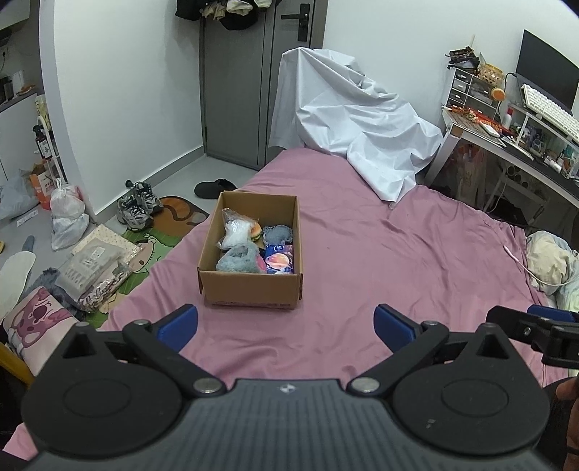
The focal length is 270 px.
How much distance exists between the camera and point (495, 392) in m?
0.044

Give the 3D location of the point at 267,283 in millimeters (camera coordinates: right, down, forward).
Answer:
(-27, 60, 388)

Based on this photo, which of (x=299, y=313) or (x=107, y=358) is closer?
(x=107, y=358)

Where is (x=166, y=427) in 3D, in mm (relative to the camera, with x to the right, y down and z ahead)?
(-25, 38, 42)

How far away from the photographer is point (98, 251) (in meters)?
0.978

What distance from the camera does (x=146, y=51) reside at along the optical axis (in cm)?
97.6

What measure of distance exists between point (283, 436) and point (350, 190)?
71.5 centimetres

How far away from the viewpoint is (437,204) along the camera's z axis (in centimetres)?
68.0

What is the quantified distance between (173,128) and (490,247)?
166.2cm

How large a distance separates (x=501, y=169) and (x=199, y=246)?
1.179 meters

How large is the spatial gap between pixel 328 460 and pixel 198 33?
1.802 metres

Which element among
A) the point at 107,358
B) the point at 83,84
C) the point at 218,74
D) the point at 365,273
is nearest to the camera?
the point at 107,358

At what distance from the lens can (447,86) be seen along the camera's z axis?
0.823 metres

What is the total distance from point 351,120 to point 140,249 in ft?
3.390

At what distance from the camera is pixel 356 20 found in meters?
0.875

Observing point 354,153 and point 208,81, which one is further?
point 208,81

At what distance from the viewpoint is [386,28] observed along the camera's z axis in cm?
83.9

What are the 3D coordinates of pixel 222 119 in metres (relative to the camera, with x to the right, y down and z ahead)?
(-0.406, -0.773, 1.549)

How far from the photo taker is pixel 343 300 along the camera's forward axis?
0.457 meters

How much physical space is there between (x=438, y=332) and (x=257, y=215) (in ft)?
1.586

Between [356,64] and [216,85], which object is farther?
[216,85]

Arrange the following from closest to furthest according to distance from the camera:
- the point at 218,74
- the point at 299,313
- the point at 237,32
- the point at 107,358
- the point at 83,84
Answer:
1. the point at 107,358
2. the point at 299,313
3. the point at 83,84
4. the point at 237,32
5. the point at 218,74

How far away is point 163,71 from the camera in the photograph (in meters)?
1.143
